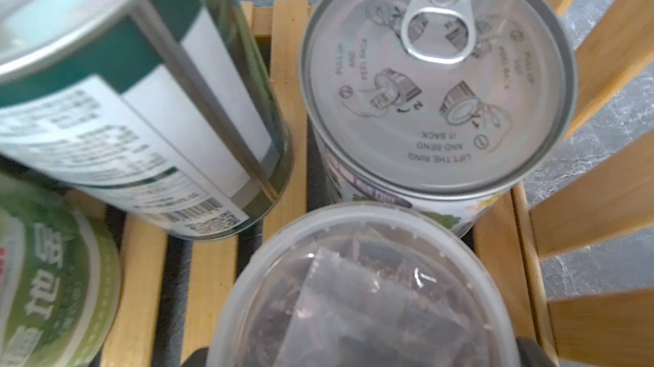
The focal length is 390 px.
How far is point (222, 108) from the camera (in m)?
0.108
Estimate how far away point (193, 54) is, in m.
0.090
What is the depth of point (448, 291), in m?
0.093
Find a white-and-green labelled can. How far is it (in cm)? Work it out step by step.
Position in the image: (440, 67)
Opposite edges: (302, 49), (568, 124)
Apparent size = √((568 - 302)² + (124 - 49)²) = 276 px
Real size ≈ 7.7 cm
Depth = focal length · real size / apparent size = 390 · 7.7 / 276 = 10.9 cm
